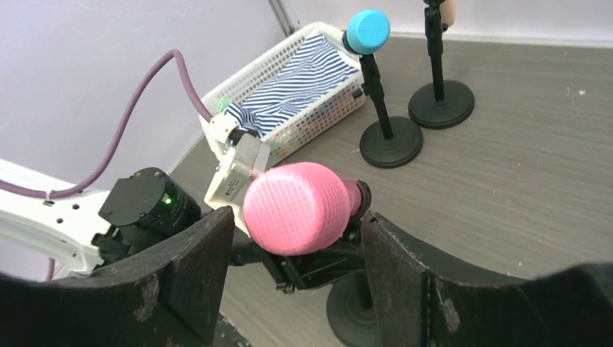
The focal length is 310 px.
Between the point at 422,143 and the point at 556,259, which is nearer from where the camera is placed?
the point at 556,259

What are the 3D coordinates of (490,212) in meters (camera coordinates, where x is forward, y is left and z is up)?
(0.433, -0.262, -0.048)

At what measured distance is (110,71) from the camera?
693mm

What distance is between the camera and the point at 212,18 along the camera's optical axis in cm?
82.2

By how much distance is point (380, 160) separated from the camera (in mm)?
539

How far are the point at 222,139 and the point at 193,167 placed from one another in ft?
1.792

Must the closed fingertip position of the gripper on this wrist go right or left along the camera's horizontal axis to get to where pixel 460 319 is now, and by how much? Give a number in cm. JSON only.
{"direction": "right", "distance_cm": 3.2}

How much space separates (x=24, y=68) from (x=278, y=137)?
50.5 cm

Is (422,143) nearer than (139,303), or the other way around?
(139,303)

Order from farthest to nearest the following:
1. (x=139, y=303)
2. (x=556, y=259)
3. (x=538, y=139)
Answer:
(x=538, y=139)
(x=556, y=259)
(x=139, y=303)

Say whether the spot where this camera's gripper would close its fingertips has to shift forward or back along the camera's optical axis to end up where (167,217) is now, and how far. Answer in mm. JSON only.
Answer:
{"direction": "forward", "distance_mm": 100}

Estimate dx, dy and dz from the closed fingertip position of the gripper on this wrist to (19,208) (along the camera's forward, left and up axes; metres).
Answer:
(0.135, 0.258, -0.011)

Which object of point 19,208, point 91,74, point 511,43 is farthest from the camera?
point 91,74

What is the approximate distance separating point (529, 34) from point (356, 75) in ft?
1.149

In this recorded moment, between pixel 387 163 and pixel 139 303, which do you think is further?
pixel 387 163

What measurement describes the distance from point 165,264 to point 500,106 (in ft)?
1.937

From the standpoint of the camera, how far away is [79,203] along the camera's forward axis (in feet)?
1.012

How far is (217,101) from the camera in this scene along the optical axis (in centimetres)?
72.2

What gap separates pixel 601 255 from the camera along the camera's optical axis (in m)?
0.358

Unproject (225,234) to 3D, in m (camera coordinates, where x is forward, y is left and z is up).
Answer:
(0.136, 0.033, -0.025)

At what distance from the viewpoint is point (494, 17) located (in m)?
0.612

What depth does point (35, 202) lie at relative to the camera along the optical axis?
293 millimetres

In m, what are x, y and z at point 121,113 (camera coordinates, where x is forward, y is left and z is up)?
(0.740, 0.431, 0.154)

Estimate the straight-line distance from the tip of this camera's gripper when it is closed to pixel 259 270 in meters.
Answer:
0.409

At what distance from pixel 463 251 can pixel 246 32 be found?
0.812 metres

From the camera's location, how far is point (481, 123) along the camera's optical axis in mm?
516

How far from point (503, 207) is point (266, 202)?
16.68 inches
